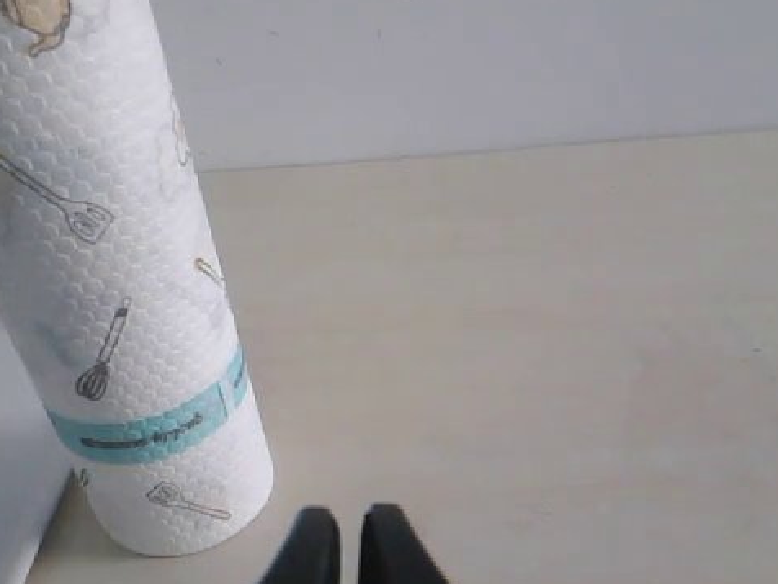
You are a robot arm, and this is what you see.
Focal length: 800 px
<question>Quick sanity check: is the roll seen at <36, 97> closer than 300 millimeters to the end effector tips?</question>
<answer>Yes.</answer>
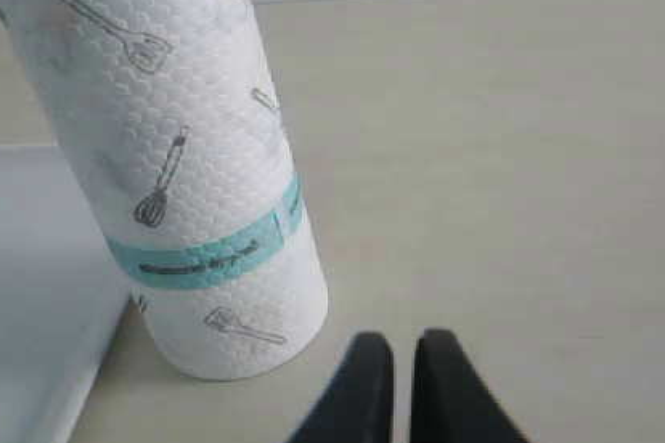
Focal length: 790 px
<question>Quick sanity check: is the tray seen at <13, 294> closer than 700 millimeters to the end effector tips?</question>
<answer>Yes.</answer>
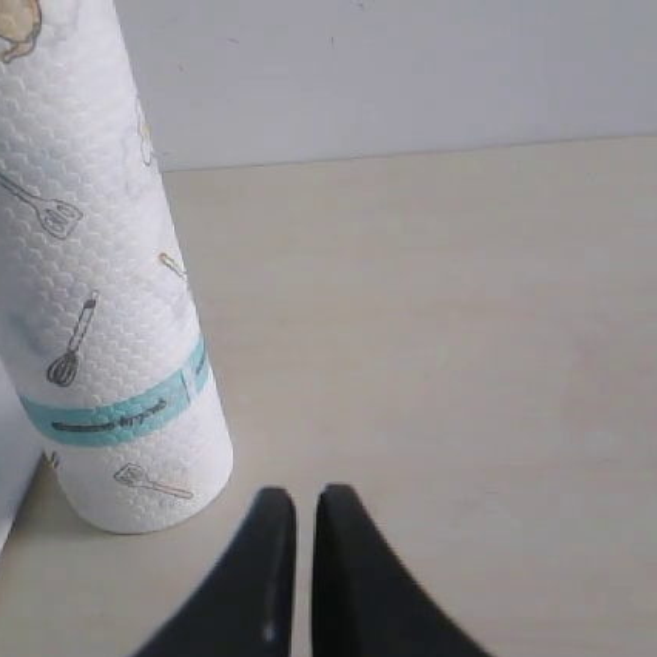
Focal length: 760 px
<question>Quick sanity check: is the roll seen at <13, 111> closer than 80 millimeters to the end effector tips?</question>
<answer>No.</answer>
